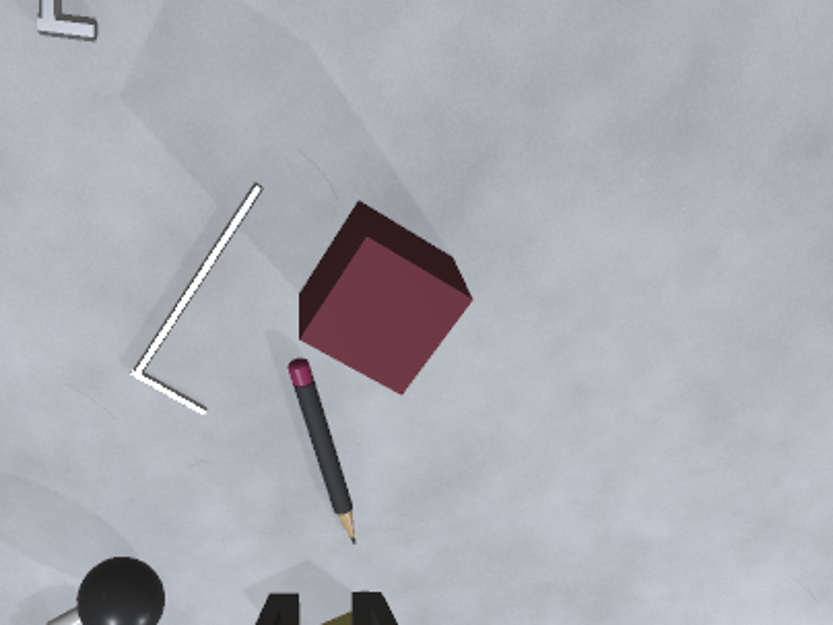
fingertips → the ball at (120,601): 23.4 centimetres
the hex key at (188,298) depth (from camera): 29.8 centimetres
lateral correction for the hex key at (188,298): left
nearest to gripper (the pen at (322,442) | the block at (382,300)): the block
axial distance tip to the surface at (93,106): 19.6 centimetres
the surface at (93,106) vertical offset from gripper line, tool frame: up by 3.1 centimetres
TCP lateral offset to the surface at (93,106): left by 7.1 centimetres
